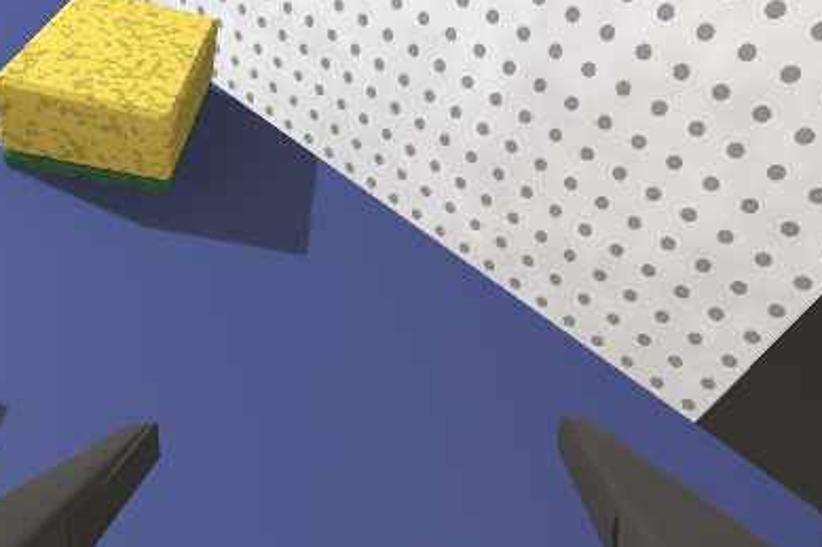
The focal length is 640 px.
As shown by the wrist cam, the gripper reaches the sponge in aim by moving up.
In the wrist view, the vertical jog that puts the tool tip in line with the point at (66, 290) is 16 mm up.
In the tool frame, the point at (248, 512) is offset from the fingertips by 30 mm to the left, 30 mm down and 20 mm forward.
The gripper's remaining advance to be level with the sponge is 96 mm.
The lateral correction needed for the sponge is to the left.
